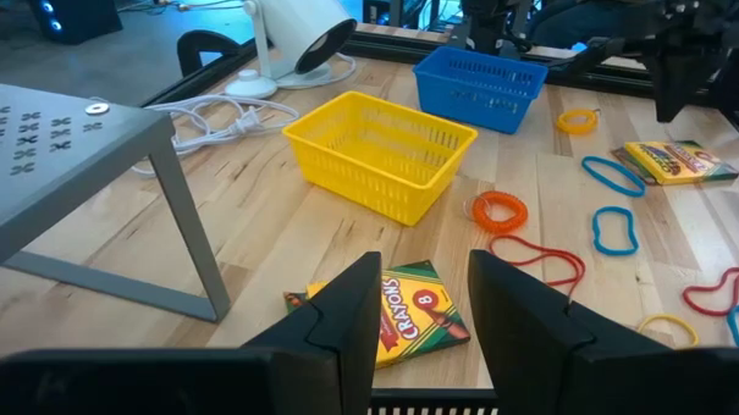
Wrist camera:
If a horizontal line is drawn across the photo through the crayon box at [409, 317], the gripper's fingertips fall above it.
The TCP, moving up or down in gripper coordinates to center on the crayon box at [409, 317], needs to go 11 centimetres down.
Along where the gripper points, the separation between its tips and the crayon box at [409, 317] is 13 centimetres.
